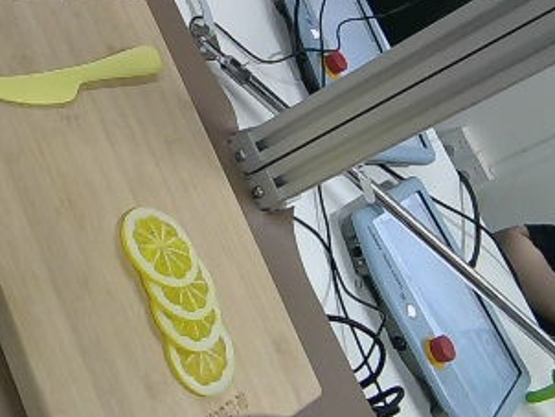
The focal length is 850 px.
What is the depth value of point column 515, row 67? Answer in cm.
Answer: About 57.0 cm.
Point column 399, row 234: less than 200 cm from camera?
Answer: Yep
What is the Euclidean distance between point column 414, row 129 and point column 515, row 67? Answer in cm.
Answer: Somewhere around 8.0 cm.
